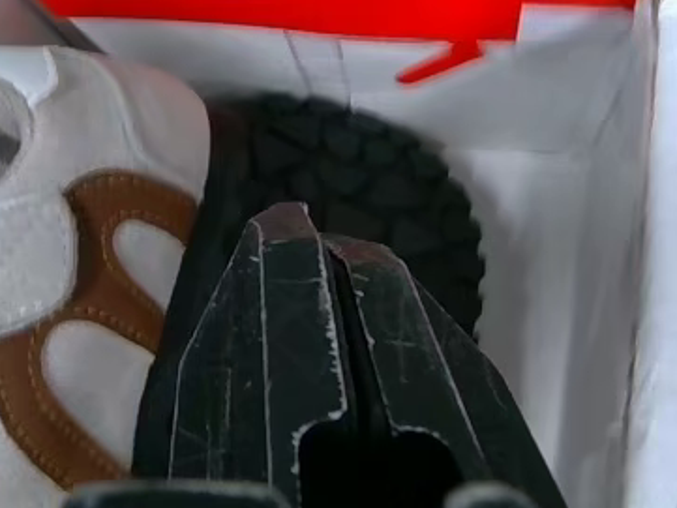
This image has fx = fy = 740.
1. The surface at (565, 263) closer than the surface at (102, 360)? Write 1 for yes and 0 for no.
0
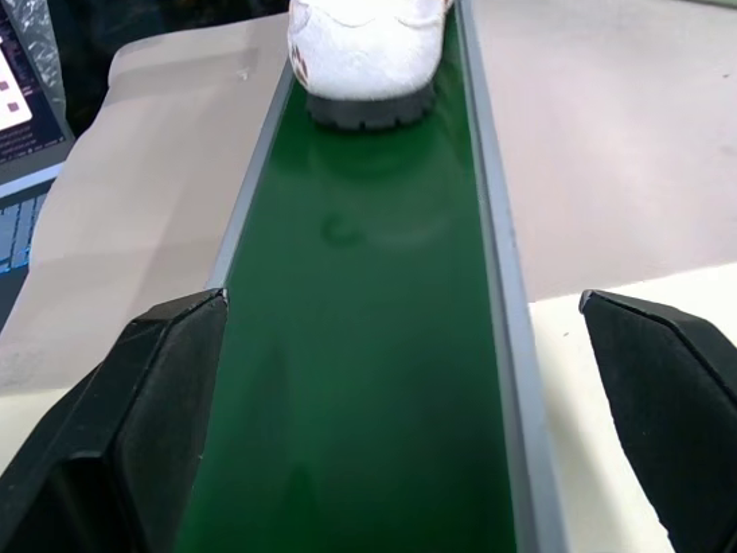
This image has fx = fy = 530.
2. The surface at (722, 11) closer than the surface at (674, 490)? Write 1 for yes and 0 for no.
0
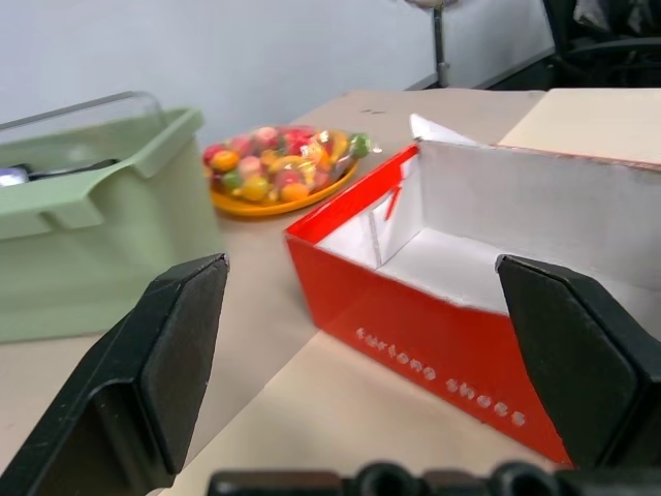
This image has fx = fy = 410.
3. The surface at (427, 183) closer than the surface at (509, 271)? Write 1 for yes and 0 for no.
0
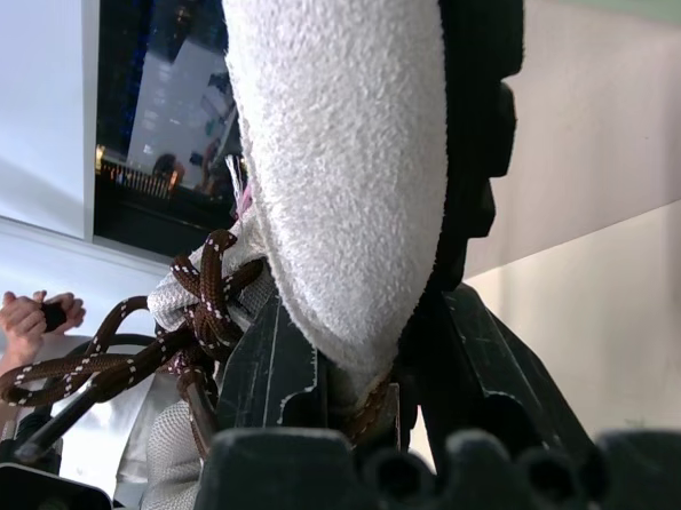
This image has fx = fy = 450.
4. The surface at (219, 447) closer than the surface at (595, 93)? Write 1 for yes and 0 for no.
1
